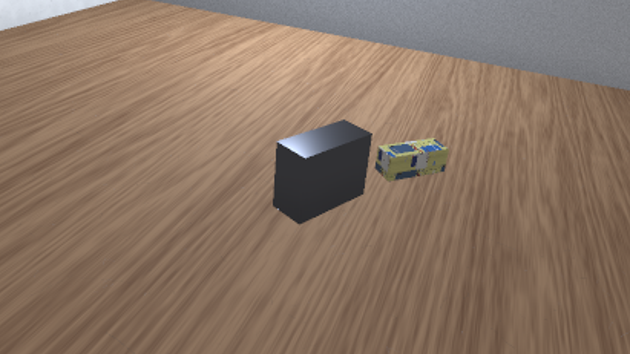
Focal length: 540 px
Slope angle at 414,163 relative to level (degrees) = 89
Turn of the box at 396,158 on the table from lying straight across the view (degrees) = 25
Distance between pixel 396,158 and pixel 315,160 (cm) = 12.0
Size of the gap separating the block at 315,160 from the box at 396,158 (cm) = 3.8
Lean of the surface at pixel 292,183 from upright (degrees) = 0
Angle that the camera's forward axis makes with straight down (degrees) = 60
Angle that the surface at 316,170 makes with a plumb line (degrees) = 0
